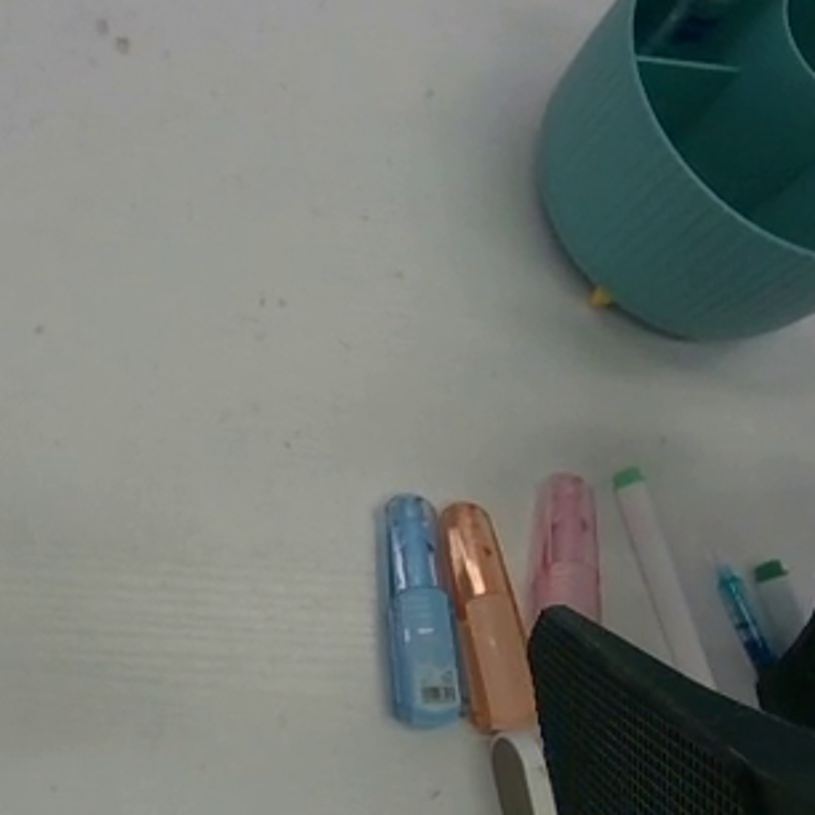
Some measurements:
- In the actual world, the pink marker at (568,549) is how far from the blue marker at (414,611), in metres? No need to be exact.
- Around 0.07 m.
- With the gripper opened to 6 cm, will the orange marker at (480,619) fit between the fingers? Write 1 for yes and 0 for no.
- 1
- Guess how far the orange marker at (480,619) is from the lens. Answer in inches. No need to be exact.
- I'd estimate 15 in.
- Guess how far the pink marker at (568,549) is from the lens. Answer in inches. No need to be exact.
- It's roughly 16 in from the lens.
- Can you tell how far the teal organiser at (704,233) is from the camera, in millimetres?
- Its depth is about 363 mm.
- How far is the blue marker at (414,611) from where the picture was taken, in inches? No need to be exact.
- About 15 in.
